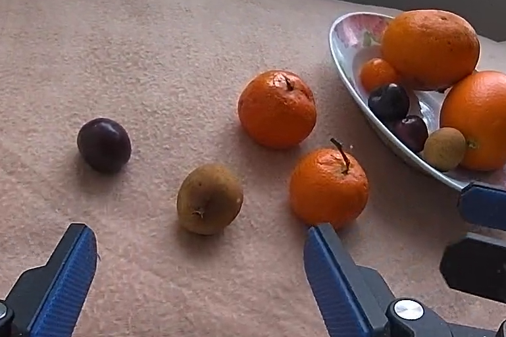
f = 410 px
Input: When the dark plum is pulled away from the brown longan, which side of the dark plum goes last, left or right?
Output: right
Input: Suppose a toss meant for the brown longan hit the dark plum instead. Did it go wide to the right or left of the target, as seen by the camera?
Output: left
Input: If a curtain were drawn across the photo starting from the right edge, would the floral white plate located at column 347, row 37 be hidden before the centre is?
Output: yes
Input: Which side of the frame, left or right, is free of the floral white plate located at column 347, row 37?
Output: left
